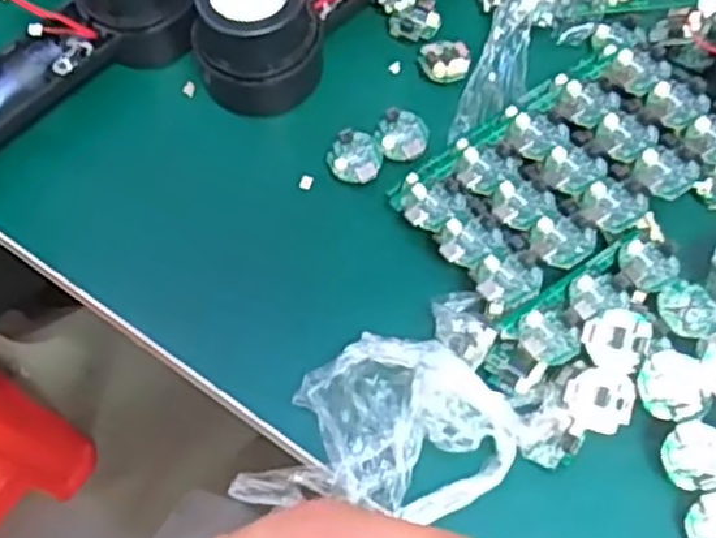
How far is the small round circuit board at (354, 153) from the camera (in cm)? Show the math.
Edge pixels: (326, 156), (383, 156)
Real size: about 2.6 cm
Apparent size = 383 - 326 = 57 px
Focal length: about 860 px
Depth = focal length * real size / apparent size = 860 * 2.6 / 57 = 39.2 cm
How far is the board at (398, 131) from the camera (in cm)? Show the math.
Edge pixels: (401, 109), (401, 162)
Real size: about 2.4 cm
Apparent size = 162 - 109 = 53 px
Depth = focal length * real size / apparent size = 860 * 2.4 / 53 = 38.9 cm
